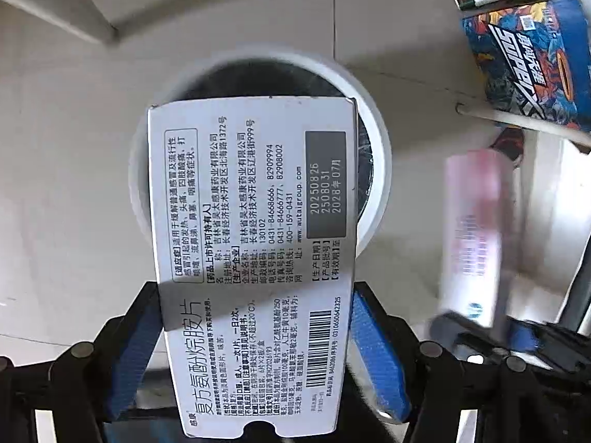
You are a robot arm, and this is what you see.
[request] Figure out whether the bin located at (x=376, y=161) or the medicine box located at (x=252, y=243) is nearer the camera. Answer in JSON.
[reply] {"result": "medicine box"}
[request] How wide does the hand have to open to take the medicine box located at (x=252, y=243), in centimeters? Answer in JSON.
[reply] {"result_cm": 6.4}
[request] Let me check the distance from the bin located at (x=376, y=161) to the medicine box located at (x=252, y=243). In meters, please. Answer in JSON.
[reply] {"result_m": 0.236}
